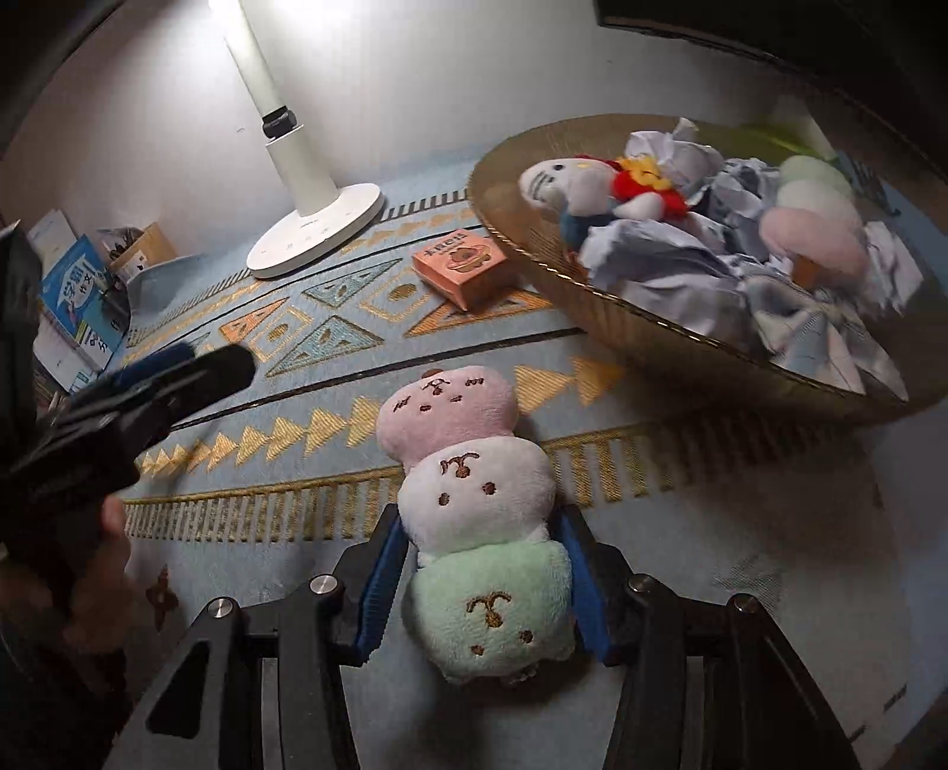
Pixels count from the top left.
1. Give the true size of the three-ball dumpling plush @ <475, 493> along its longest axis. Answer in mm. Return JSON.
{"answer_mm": 48}
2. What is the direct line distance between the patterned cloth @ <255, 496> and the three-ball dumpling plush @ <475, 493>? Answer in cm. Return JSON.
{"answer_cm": 12.5}
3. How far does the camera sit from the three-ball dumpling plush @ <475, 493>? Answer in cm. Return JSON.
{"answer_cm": 10.2}
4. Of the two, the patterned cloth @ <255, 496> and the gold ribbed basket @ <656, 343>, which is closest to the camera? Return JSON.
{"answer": "gold ribbed basket"}
